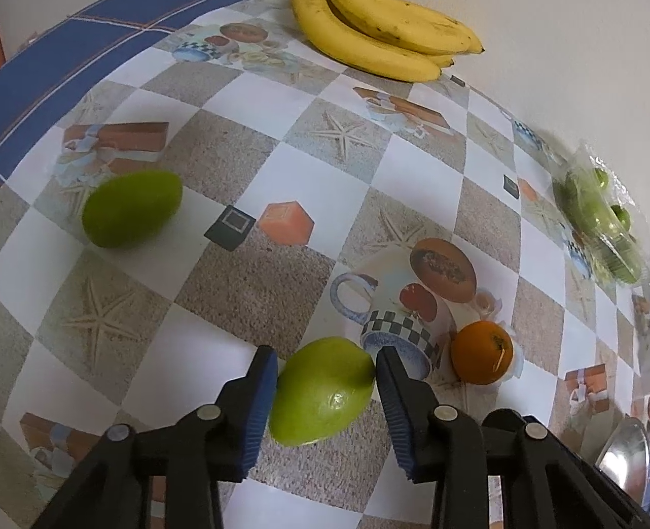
Prompt: Give the depth of pixel (105, 325) relative to the camera. [centimetres]
Response: 12.8

Prompt: Based on this photo, what's the distance between pixel (324, 128) and pixel (129, 388)? [centimetres]
Response: 20.7

Prompt: Where along the depth axis is pixel (479, 130), counting from the camera? [centimetres]
Response: 27.9

Prompt: Estimate the distance between the camera and pixel (129, 388). [centimetres]
Response: 12.1

Prompt: Where along the depth axis is pixel (227, 499), counting from the camera? [centimetres]
Response: 11.2

Prompt: Judging from the image, how far is pixel (479, 130) from pixel (105, 325)? [centimetres]
Response: 35.8

